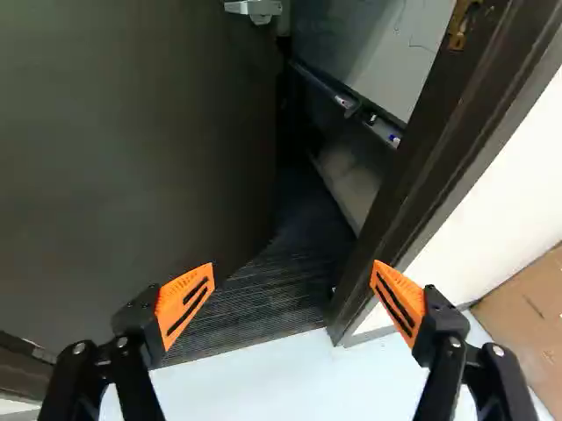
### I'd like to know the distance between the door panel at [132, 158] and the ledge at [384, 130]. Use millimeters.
852

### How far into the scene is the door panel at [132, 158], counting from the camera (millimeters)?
452

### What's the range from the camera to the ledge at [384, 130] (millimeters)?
839

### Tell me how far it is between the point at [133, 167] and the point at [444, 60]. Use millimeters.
592

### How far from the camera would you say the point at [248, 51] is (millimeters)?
539

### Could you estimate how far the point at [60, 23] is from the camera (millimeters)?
280

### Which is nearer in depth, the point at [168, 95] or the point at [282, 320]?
point at [168, 95]

